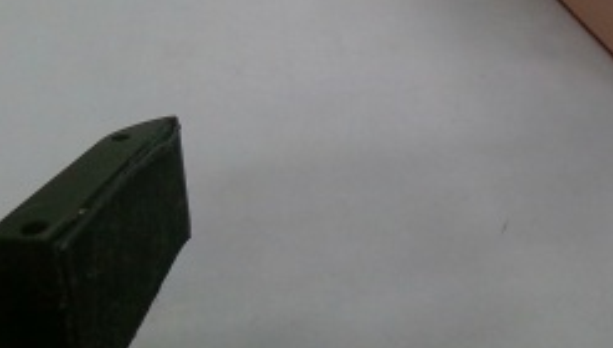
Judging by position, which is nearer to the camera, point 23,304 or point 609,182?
point 23,304

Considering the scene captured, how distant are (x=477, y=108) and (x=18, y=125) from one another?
14.0 cm

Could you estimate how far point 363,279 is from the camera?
0.431ft

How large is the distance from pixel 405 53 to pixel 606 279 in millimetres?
96

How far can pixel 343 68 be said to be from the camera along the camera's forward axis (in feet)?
0.589

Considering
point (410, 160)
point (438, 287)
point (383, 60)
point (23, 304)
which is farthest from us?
point (383, 60)

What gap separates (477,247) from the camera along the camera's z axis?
0.134 m

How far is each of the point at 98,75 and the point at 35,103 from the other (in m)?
0.020

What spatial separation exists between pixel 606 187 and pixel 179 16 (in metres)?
0.156

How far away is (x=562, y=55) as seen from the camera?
0.178m

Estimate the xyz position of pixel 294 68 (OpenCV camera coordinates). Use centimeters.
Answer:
(-0.4, -3.6, 18.1)

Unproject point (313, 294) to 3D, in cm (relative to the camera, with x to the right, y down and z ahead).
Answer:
(0.2, 2.8, 13.0)

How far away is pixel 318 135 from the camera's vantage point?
0.161 metres

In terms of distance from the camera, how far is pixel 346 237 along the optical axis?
139 millimetres

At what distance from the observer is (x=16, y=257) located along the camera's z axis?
65mm

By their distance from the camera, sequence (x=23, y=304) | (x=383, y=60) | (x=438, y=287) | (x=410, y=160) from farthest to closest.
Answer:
(x=383, y=60) → (x=410, y=160) → (x=438, y=287) → (x=23, y=304)

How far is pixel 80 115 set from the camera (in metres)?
0.171

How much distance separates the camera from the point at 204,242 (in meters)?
0.141

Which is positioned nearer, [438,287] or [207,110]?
[438,287]

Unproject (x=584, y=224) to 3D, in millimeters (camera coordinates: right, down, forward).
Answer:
(73, 14, 136)

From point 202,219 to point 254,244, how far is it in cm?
1.6

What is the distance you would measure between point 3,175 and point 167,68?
0.057 meters

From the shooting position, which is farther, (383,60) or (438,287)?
(383,60)
